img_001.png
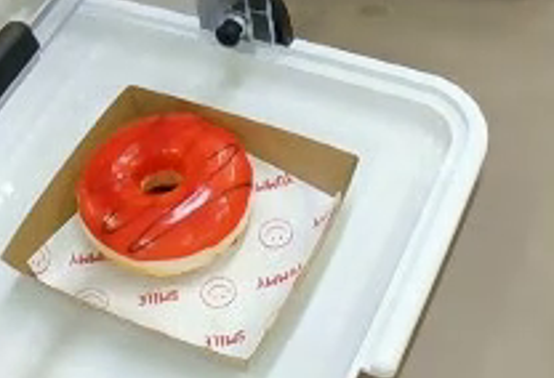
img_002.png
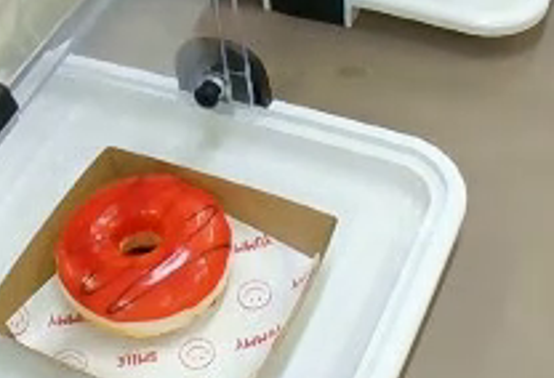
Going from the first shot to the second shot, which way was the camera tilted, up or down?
up
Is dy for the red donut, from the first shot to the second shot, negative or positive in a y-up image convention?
negative
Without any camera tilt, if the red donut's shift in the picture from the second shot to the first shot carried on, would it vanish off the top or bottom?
top
